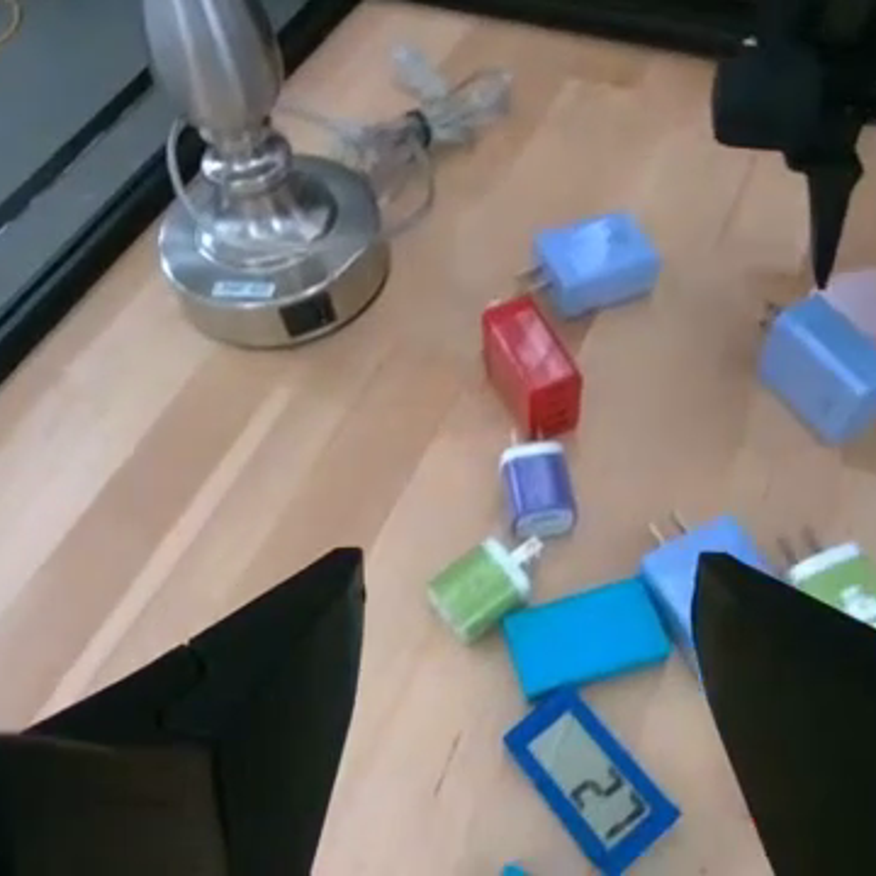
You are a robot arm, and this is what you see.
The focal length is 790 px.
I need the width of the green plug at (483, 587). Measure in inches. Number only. 1.1
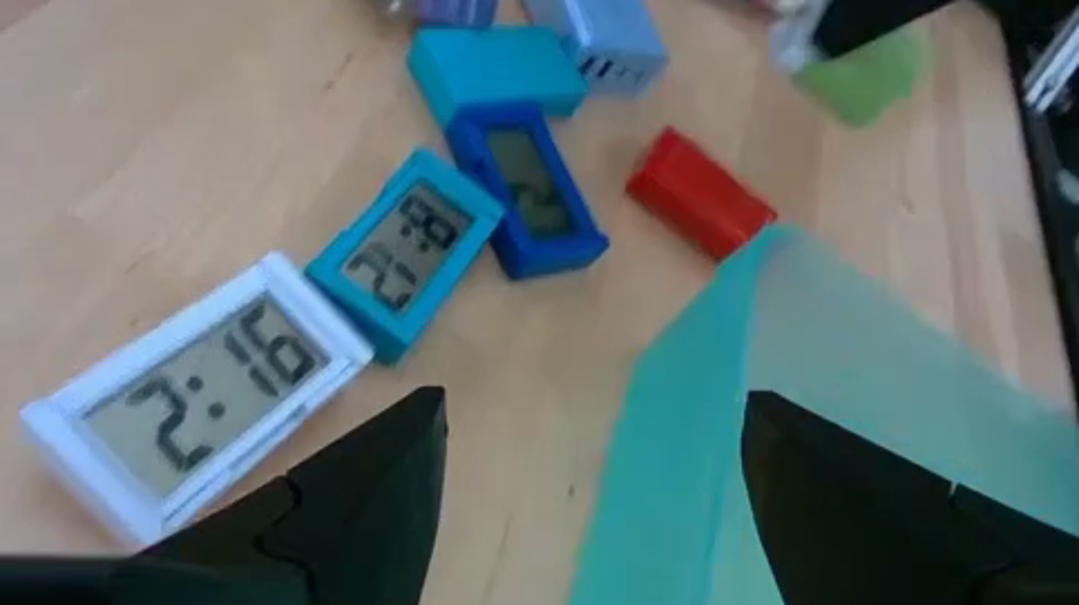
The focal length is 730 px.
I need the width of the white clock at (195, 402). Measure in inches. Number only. 1.4
